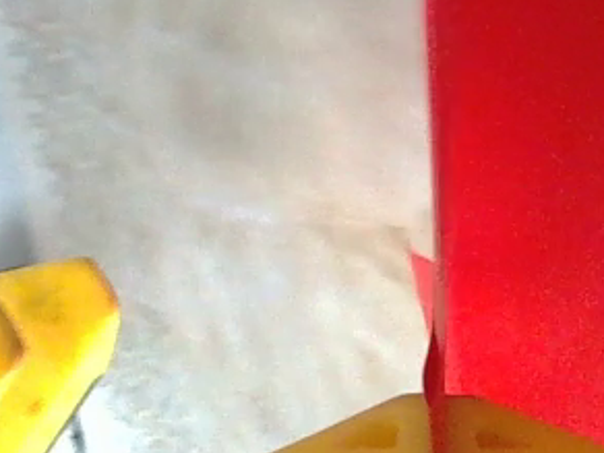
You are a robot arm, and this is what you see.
measured depth of the spot at (81, 11) = 38.0 cm
lens-to-spot at (470, 81) distance = 15.7 cm
deeper object, the spot at (56, 61) vs the spot at (412, 443) = the spot at (56, 61)
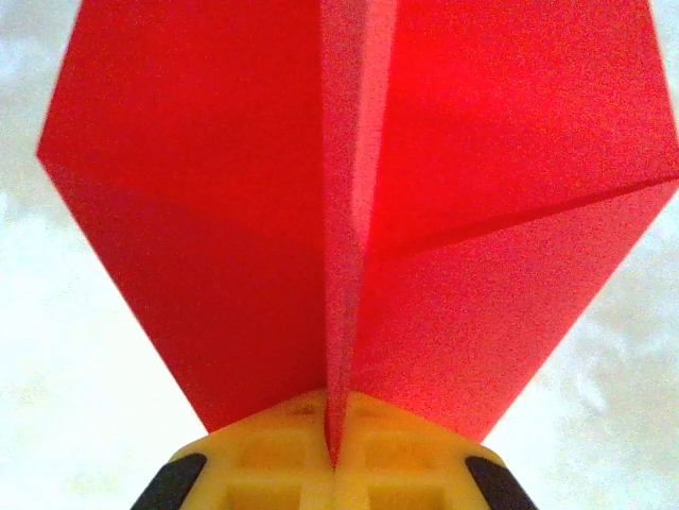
measured depth of the spot at (25, 373) = 16.8 cm
lens-to-spot at (331, 466) distance = 6.0 cm
deeper object, the spot at (24, 425) vs the spot at (436, 309) = the spot at (24, 425)
